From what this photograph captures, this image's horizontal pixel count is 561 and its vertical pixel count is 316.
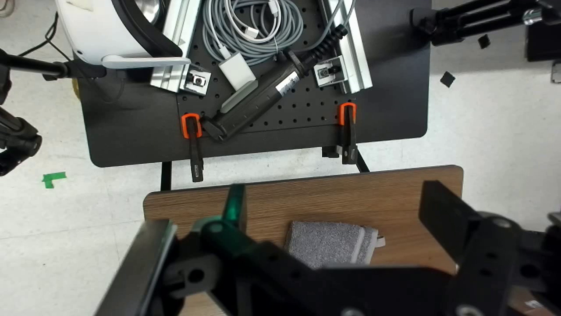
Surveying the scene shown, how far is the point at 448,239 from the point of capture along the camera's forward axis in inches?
5.36

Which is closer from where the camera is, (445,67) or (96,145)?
(96,145)

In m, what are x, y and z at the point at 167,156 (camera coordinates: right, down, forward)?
(-0.191, -0.005, 0.537)

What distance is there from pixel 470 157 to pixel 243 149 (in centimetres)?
133.1

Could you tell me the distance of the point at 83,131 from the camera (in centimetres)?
114.2

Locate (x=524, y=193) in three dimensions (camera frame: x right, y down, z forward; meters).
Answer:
(1.210, 0.169, 1.603)

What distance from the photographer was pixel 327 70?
553 millimetres

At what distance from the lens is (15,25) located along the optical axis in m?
1.030

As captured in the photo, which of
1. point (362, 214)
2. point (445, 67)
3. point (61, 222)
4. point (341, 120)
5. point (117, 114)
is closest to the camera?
point (117, 114)

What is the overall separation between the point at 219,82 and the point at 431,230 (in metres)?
0.441

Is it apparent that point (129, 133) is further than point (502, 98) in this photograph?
No

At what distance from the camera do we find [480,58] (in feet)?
4.616

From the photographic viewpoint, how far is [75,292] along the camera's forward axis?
1245mm

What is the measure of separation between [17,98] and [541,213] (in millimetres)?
2343

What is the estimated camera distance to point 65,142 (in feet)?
3.726

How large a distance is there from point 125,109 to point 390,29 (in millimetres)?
469

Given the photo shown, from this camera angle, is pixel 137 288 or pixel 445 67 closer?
pixel 137 288

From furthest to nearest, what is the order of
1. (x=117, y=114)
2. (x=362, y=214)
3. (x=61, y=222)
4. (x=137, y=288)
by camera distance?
(x=61, y=222) > (x=362, y=214) > (x=117, y=114) > (x=137, y=288)

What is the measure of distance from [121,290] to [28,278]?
4.886 feet

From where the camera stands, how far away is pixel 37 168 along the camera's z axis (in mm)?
1132

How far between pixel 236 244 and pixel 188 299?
1.866 feet

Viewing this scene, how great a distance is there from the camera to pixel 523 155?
155.3cm

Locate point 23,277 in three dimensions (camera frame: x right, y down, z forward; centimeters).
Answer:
(-95.6, 43.8, 119.5)
